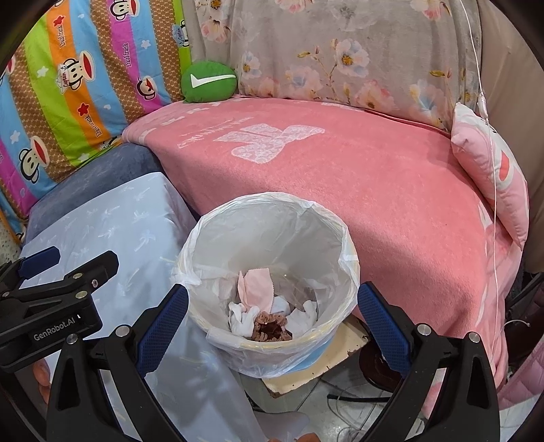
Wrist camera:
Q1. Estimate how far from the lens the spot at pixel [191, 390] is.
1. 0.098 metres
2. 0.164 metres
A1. 2.

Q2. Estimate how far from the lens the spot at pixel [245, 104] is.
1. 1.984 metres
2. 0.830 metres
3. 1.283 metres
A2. 2.

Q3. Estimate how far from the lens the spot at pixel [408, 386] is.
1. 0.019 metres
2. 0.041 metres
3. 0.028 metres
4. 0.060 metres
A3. 2.

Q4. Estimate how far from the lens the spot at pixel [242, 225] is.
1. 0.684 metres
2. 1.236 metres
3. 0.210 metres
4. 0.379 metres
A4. 4.

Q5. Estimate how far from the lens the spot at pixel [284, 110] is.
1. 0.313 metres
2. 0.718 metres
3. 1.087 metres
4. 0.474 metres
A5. 2.

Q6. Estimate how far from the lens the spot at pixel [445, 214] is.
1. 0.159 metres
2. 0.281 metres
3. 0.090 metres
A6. 2.

